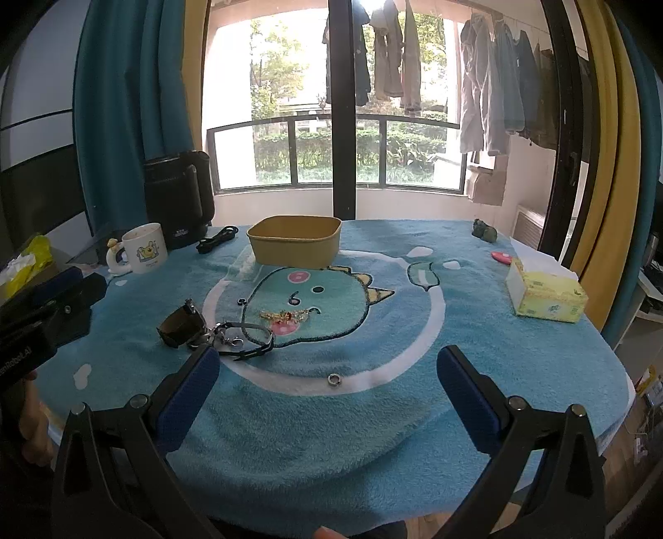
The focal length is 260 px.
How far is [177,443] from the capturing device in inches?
2.39

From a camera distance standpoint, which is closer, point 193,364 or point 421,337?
point 193,364

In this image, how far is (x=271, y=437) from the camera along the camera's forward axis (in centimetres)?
17.7

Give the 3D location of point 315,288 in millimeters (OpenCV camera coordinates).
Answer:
(-20, 20, 371)

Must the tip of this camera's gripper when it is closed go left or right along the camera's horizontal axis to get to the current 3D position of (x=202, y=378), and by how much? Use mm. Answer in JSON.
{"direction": "left", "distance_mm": 52}

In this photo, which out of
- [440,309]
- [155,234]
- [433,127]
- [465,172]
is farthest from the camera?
[465,172]

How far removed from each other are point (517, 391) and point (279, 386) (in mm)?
239

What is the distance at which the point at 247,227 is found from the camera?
617 millimetres

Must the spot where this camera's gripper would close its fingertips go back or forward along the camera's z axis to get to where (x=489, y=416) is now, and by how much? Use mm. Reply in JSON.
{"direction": "back", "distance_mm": 69}

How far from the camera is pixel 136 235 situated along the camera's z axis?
1.477ft

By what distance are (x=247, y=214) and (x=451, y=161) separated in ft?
6.051

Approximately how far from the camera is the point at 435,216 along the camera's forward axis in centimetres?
200.0

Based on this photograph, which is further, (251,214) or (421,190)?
(251,214)

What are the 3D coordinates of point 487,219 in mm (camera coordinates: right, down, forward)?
(1403, -496, 1916)

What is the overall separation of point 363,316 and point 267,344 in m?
0.121

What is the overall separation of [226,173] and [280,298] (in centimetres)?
208.6

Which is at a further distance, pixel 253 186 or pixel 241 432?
pixel 253 186

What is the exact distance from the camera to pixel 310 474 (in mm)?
144

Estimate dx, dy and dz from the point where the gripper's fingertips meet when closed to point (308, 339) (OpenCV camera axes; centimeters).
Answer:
(-2.4, 3.6, 15.2)

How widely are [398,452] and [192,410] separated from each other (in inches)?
6.22

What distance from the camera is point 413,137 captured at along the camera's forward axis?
1788 mm

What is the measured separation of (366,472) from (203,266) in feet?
1.411

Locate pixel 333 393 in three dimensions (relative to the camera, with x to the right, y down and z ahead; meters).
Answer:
(0.004, 0.109, 0.217)

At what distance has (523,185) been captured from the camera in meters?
1.674

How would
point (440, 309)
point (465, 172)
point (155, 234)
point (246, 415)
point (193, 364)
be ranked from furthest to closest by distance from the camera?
1. point (465, 172)
2. point (155, 234)
3. point (440, 309)
4. point (246, 415)
5. point (193, 364)

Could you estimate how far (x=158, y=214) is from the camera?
0.472 metres

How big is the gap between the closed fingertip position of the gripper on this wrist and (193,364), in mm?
70
